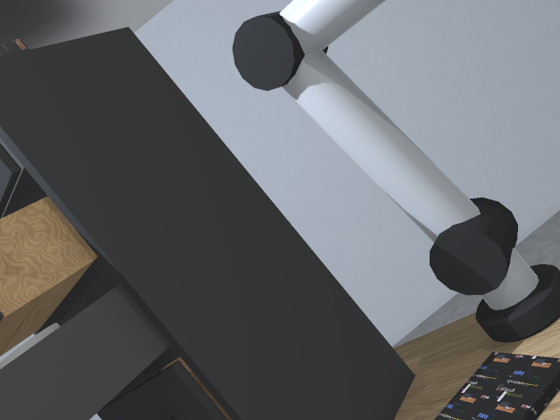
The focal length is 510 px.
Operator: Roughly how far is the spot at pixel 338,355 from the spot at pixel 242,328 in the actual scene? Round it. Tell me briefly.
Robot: They're about 15 cm apart.
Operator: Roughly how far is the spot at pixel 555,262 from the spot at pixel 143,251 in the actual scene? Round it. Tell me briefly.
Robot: They're about 254 cm apart.
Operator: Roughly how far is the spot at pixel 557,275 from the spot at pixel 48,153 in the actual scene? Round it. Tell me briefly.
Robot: They're about 63 cm apart.
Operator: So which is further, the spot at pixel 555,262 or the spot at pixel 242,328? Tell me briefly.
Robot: The more distant is the spot at pixel 555,262.
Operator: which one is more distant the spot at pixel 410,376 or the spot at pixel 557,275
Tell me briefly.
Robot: Probably the spot at pixel 410,376.
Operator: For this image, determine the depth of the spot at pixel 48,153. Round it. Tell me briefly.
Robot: 58 cm.
